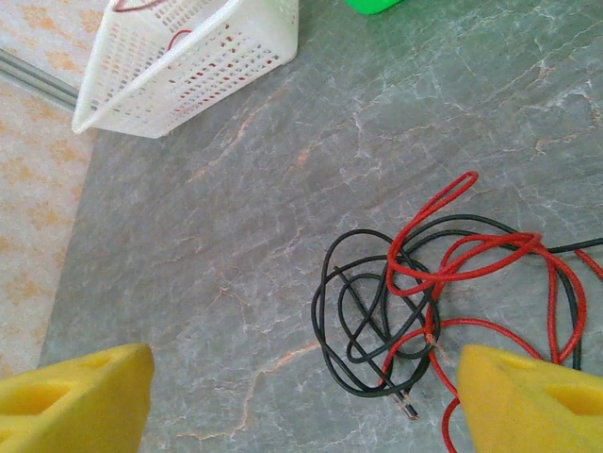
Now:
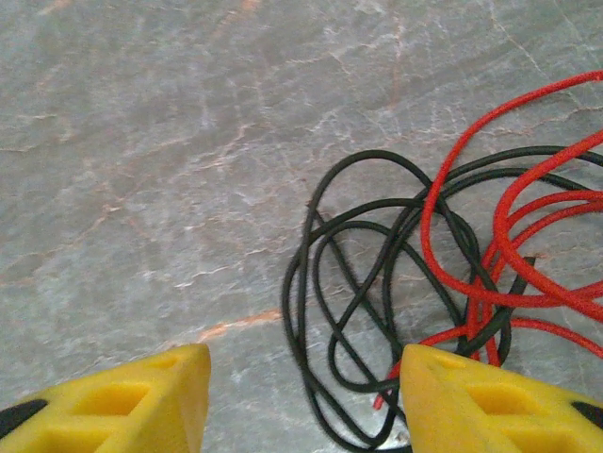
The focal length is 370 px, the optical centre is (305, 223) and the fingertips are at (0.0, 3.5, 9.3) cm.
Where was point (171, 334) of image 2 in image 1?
[259, 365]
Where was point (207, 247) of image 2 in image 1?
[280, 304]
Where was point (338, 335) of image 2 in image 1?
[353, 342]
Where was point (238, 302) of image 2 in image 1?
[299, 336]
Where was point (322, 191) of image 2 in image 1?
[331, 253]
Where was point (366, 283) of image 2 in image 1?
[370, 310]
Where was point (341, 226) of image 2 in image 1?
[353, 277]
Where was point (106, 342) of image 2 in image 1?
[219, 377]
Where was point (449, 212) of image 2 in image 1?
[410, 260]
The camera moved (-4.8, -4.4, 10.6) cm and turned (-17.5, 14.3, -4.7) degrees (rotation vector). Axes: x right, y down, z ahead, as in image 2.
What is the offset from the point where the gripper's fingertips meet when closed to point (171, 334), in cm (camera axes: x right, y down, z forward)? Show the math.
Match in image 1: (259, 365)
Lens distortion: small
Without the rotation = (259, 365) rotated by (17.5, -14.3, 4.7) degrees = (159, 242)
Parallax in y = 242 - 334 = -92 px
Pixels from centre = 242 - 223 = 19 px
Depth = (focal length * move down - pixels from centre * move ahead) / parallax = (370 * (-4.4) - 19 * 10.6) / (-92) = (-1628 - 201.4) / (-92) = -1829.4 / (-92) = 19.9 cm
Right of the camera = (x - centre x) * depth / focal length = (171 - 305) * 19.9 / 370 = -7.2 cm
Down from the camera = (y - centre y) * depth / focal length = (334 - 223) * 19.9 / 370 = 6.0 cm
From the fingertips = (right, down, depth) - fingertips = (-7.2, 6.0, 19.9) - (0.0, 3.5, 9.3) = (-7.2, 2.5, 10.6) cm
Between the fingers? no
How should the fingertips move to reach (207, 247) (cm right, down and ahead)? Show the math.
Match in image 1: (280, 304)
Lens distortion: small
Without the rotation = (280, 304) rotated by (17.5, -14.3, 4.7) degrees = (182, 184)
Parallax in y = 184 - 247 = -63 px
Pixels from centre = 184 - 223 = -39 px
Depth = (focal length * move down - pixels from centre * move ahead) / parallax = (370 * (-4.4) - (-39) * 10.6) / (-63) = (-1628 - (-413.4)) / (-63) = -1214.6 / (-63) = 19.3 cm
Right of the camera = (x - centre x) * depth / focal length = (207 - 305) * 19.3 / 370 = -5.1 cm
Down from the camera = (y - centre y) * depth / focal length = (247 - 223) * 19.3 / 370 = 1.3 cm
From the fingertips = (right, down, depth) - fingertips = (-5.1, 1.3, 19.3) - (0.0, 3.5, 9.3) = (-5.1, -2.2, 10.0) cm
Between the fingers? no
